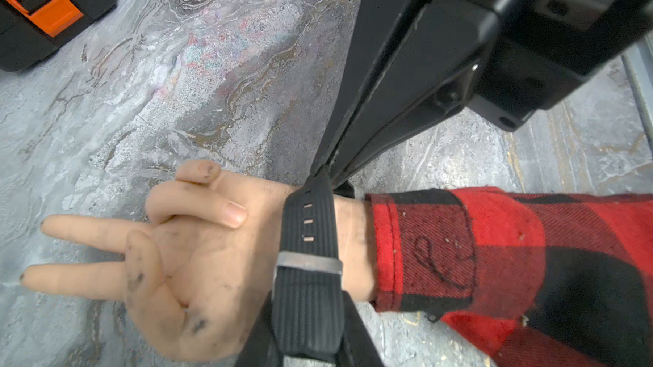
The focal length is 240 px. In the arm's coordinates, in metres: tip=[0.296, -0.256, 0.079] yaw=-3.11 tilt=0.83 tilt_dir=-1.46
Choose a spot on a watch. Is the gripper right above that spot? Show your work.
Watch: pixel (308, 234)
Spot straight below the gripper: (311, 305)
Gap right in the picture ≈ 0.001 m
Gap up in the picture ≈ 0.024 m
Picture right, in the arm's axes = (cos(yaw), sin(yaw)) = (cos(-3.11), sin(-3.11)) = (-1.000, -0.032)
Picture up, in the arm's axes = (-sin(yaw), cos(yaw)) = (0.032, -1.000)
Move = gap right * picture right + gap up * picture up = 0.001 * (-1.000, -0.032) + 0.024 * (0.032, -1.000) = (0.000, -0.024) m
New position = tip + move = (0.296, -0.256) + (0.000, -0.024) = (0.296, -0.280) m
Length of the move = sqrt(0.000^2 + (-0.024)^2) = 0.024 m
Lined up (within 0.02 m)? 0.024 >= 0.02, so no
